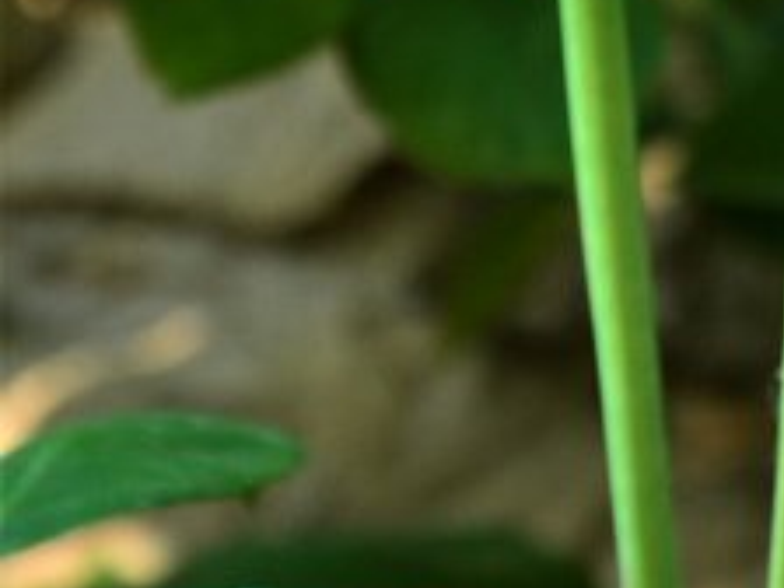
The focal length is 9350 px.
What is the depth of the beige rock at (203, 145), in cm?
146.3
